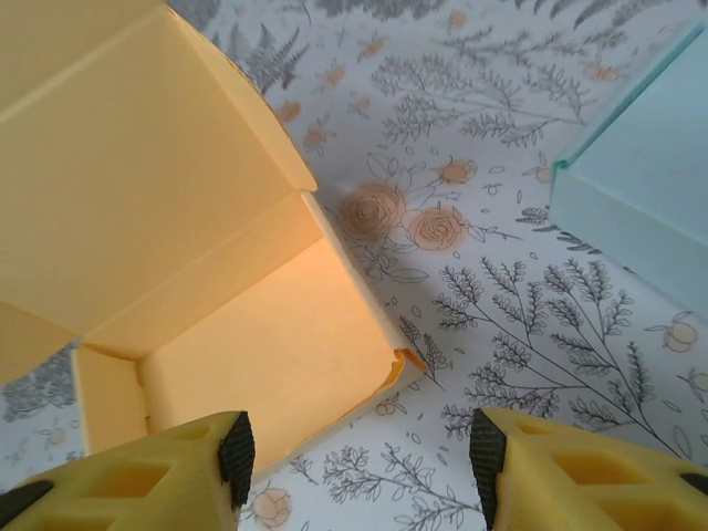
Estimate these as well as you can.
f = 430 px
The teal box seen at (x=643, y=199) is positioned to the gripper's right.
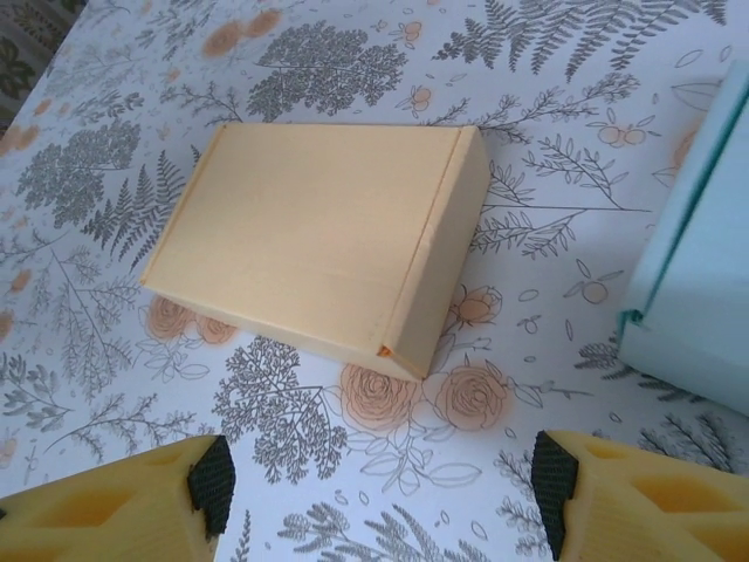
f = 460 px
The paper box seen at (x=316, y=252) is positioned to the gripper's left.
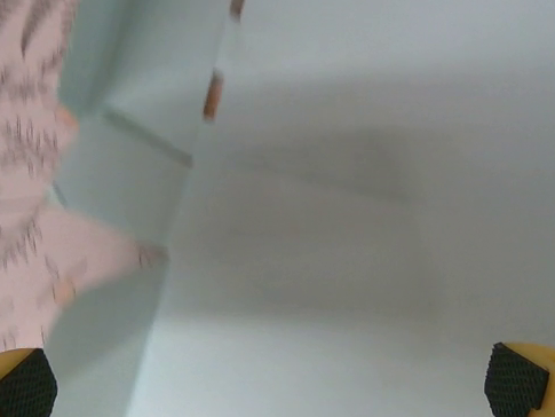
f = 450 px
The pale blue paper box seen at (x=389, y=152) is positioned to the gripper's right.
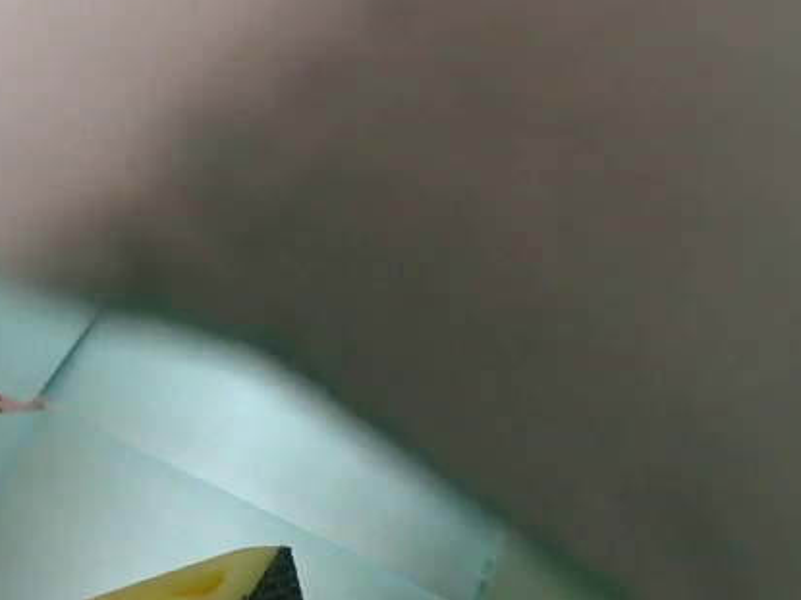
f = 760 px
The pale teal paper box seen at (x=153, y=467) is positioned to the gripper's left.
